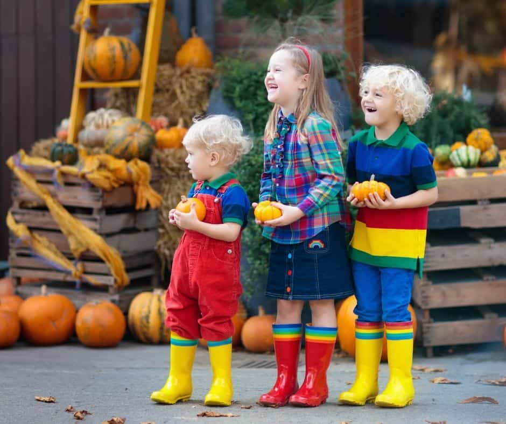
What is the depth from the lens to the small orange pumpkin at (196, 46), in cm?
1232.8
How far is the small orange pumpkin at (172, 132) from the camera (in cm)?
1164.1
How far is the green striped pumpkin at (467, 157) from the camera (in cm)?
1052.3
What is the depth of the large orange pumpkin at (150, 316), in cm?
1016.4
